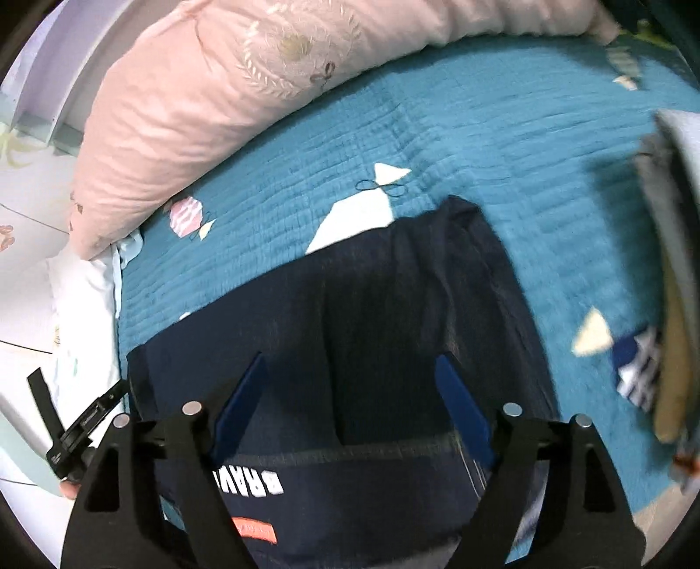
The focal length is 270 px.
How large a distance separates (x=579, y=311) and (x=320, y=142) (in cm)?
30.2

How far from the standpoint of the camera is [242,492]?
19.1cm

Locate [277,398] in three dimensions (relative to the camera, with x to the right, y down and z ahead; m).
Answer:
(-0.058, 0.089, 0.202)

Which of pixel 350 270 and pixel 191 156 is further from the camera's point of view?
pixel 191 156

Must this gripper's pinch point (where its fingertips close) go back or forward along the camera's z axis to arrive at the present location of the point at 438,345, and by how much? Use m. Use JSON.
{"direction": "forward", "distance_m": 0.040}

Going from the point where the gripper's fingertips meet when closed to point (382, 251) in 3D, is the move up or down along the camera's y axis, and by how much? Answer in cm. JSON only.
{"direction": "up", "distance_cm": 6.4}

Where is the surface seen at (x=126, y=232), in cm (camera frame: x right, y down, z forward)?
(-41.1, -10.3, 36.6)

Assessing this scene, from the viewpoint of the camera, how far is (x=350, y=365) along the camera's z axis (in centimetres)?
18.8

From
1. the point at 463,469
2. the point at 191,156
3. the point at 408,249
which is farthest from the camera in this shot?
the point at 191,156

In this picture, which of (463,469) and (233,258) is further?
(233,258)

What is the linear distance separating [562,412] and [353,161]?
0.289 metres

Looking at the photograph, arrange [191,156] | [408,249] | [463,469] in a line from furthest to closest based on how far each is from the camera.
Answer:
[191,156] > [408,249] > [463,469]

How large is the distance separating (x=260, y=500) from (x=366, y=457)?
0.402 ft

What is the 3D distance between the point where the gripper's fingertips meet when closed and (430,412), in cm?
7.5

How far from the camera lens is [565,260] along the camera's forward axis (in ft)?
0.503

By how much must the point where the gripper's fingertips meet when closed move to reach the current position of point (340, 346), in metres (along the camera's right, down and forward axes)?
(-0.007, 0.006, 0.065)

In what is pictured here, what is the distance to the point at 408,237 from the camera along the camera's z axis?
0.197m

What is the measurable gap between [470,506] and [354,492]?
8.7 centimetres

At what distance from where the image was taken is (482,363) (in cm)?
15.3

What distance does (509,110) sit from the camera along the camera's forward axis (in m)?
0.184

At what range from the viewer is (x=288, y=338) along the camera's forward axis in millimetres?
213

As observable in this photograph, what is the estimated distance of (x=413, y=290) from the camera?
18.5 cm

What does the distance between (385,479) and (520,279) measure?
6.69 inches

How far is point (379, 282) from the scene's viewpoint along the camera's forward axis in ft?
0.643

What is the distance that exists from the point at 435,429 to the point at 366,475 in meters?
0.062

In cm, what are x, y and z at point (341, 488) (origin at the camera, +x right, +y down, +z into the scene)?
(-0.6, 15.2, 16.4)

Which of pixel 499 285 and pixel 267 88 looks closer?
pixel 499 285
